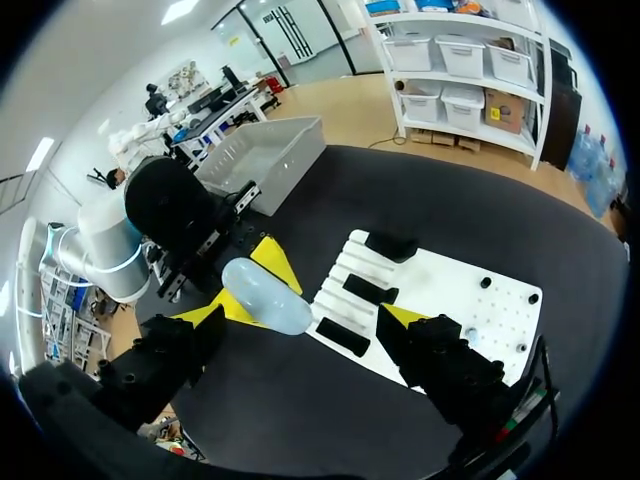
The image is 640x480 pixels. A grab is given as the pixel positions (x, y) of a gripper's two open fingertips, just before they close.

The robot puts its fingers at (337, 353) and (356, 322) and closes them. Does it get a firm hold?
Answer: Yes

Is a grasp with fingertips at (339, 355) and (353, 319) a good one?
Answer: Yes

